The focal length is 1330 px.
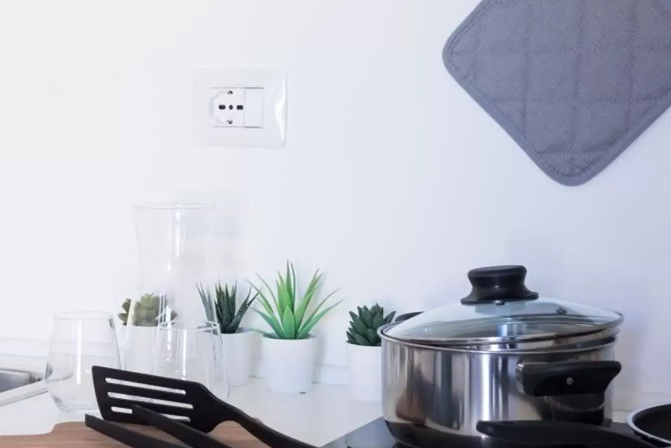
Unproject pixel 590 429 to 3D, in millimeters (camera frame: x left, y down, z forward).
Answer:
(-230, 185, 1263)

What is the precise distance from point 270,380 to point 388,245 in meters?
0.23

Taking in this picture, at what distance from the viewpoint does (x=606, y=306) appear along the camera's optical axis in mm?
1629

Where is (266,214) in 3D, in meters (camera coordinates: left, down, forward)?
(0.09, -0.01, 1.80)

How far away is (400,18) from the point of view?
171 centimetres

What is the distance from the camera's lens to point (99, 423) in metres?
1.33

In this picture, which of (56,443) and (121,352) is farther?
(121,352)

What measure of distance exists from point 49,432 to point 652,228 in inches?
28.9

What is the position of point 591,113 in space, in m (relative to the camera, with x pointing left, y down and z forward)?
(-0.30, -0.13, 1.61)

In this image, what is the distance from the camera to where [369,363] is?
1649mm

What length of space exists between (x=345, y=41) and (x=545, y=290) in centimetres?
40

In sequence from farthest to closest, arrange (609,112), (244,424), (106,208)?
(106,208) → (609,112) → (244,424)

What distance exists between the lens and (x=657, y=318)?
5.28 feet

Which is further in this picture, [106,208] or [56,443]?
[106,208]

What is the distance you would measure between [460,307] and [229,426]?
0.91 feet

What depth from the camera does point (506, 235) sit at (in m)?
1.67

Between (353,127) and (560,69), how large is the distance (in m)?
0.28

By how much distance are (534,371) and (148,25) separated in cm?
81

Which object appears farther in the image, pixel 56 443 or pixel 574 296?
pixel 574 296

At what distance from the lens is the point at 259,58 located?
5.86 feet

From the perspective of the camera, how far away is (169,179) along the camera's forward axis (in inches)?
73.0

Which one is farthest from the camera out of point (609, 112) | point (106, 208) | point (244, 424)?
point (106, 208)

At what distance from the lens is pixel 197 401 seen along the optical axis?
138 cm
